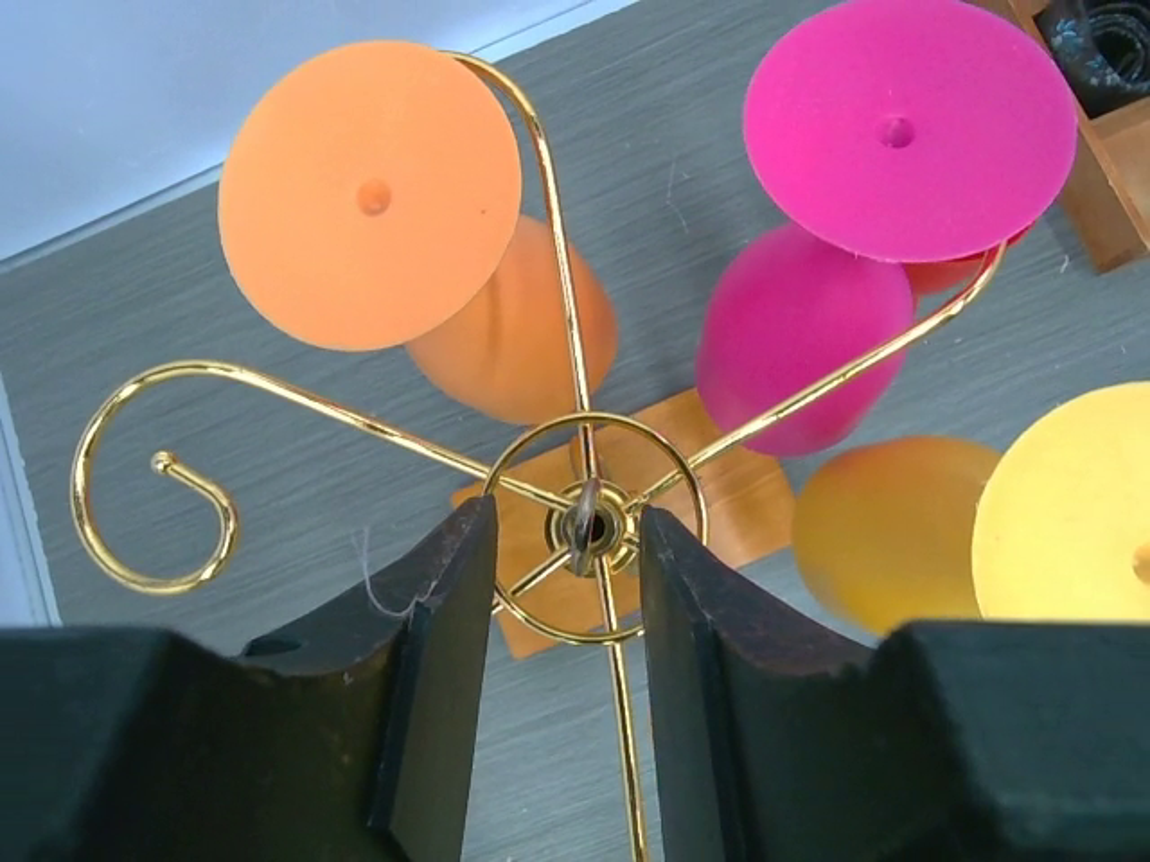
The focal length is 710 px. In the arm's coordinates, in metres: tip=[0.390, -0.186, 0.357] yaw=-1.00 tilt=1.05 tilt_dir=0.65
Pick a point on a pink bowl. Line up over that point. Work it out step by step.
Pink bowl: pixel (800, 306)
Spot straight below the gripper: (569, 516)
Offset right in the image ≈ 0.066 m
Offset up in the image ≈ 0.074 m
Image right, in the arm's axes = (cos(yaw), sin(yaw)) = (cos(-1.00), sin(-1.00)) = (0.540, -0.841)
Image up, in the arm's axes = (-sin(yaw), cos(yaw)) = (0.841, 0.540)
Move = offset right × image right + offset up × image up = 0.066 × (0.540, -0.841) + 0.074 × (0.841, 0.540) = (0.098, -0.016) m
Goal = tip + move = (0.390, -0.186) + (0.098, -0.016) = (0.488, -0.202) m
Distance to move = √(0.098² + (-0.016)²) = 0.099 m
Lined up before moving (within 0.02 m)? 0.099 ≥ 0.02, so no
